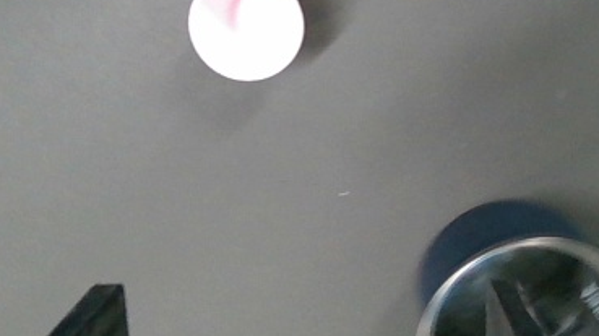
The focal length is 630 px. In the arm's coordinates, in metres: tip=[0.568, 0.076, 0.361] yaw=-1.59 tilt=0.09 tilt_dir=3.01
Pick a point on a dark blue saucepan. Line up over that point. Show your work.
Dark blue saucepan: at (473, 239)
Spot straight below the gripper: (341, 83)
Error right in the image ≈ 0.103 m
Error up in the image ≈ -0.118 m
Image right, in the arm's axes = (cos(yaw), sin(yaw)) = (cos(-1.59), sin(-1.59)) = (-0.019, -1.000)
Image up, in the arm's axes = (-sin(yaw), cos(yaw)) = (1.000, -0.019)
Move = error right × image right + error up × image up = 0.103 × (-0.019, -1.000) + (-0.118) × (1.000, -0.019) = (-0.120, -0.101) m
New position = tip + move = (0.568, 0.076) + (-0.120, -0.101) = (0.448, -0.025) m
Length of the move = √((-0.120)² + (-0.101)²) = 0.157 m
Lined up to begin with (within 0.02 m)? 0.157 ≥ 0.02, so no
